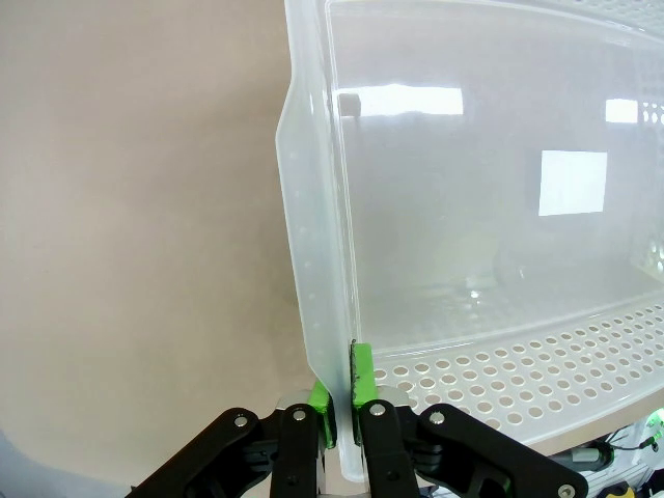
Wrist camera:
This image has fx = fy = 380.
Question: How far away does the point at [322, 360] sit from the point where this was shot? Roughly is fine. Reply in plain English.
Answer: 11cm or so.

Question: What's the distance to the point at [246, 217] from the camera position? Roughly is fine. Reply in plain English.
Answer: It's about 19cm away.

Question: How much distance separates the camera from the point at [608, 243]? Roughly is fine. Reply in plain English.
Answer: About 21cm.

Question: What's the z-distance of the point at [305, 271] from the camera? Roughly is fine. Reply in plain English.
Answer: 11cm from the camera.

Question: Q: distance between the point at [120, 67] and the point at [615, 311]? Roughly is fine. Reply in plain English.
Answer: The distance is about 36cm.

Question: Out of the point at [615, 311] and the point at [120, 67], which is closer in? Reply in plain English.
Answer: The point at [120, 67] sits closer.

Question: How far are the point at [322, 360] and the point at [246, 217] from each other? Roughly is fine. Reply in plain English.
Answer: Around 10cm.

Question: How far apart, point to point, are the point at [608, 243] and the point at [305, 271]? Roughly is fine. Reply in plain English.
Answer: Best guess: 22cm.

